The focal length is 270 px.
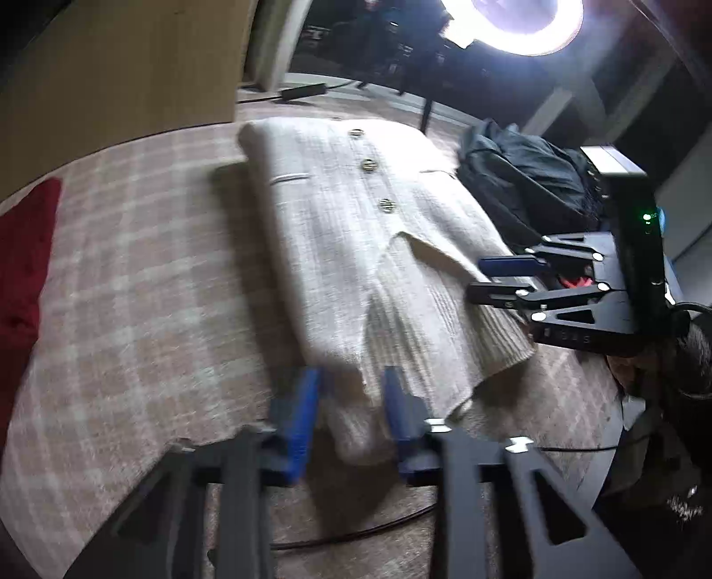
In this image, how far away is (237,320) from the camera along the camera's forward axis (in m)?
0.15

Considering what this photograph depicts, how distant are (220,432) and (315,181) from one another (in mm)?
162

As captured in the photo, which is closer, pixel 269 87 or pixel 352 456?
pixel 352 456

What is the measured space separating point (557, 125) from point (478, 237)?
88.5cm

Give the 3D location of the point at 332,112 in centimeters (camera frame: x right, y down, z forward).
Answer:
(-2.9, -26.5, 31.8)

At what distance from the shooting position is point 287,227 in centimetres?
14.9

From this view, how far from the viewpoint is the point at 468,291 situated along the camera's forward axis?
0.563ft

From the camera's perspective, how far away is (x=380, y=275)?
0.15m

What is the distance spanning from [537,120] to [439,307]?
2.953 feet

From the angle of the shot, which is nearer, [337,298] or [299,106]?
[337,298]

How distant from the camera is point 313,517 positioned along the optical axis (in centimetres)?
12.0

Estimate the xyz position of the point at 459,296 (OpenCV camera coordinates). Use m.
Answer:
(0.071, -0.003, 0.172)

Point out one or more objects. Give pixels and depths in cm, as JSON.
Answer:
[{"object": "cardigan", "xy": [356, 249], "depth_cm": 15.1}]

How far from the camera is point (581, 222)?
9.21 inches

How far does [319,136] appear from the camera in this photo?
18.3cm

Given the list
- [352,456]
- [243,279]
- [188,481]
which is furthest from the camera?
[243,279]

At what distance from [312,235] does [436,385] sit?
107mm

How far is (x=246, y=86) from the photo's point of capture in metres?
0.31
